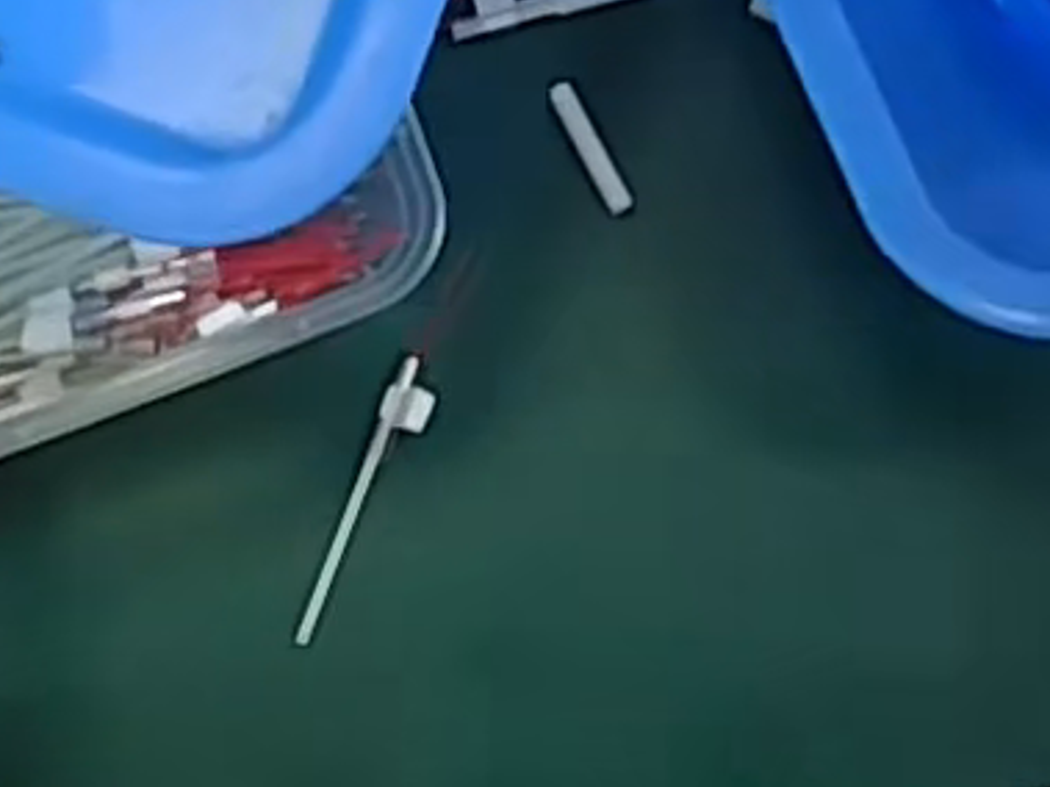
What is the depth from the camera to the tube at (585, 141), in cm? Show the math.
Edges: (555, 82), (627, 216)
Real size across the view ≈ 3.3 cm
Size in pixels = √((627 - 555)² + (216 - 82)²) = 152 px
Focal length ≈ 1700 px
Distance = focal length × real size / size in pixels = 1700 × 3.3 / 152 = 36.9 cm
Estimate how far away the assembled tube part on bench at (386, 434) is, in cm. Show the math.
Edges: (424, 371), (292, 637)
Real size across the view ≈ 6.2 cm
Size in pixels = √((424 - 292)² + (637 - 371)²) = 297 px
Distance = focal length × real size / size in pixels = 1700 × 6.2 / 297 = 35.5 cm
